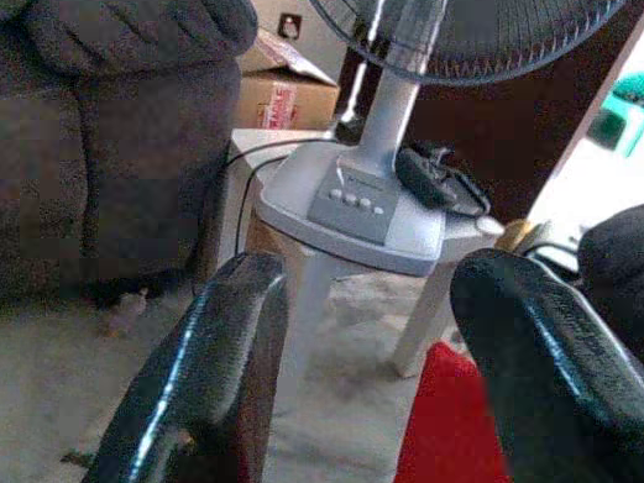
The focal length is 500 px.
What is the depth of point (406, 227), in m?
0.641
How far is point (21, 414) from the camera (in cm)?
70.3
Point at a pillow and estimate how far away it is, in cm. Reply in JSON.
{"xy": [129, 6], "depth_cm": 60.7}
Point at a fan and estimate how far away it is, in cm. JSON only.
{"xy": [441, 12], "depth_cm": 48.6}
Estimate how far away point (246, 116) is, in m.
0.881
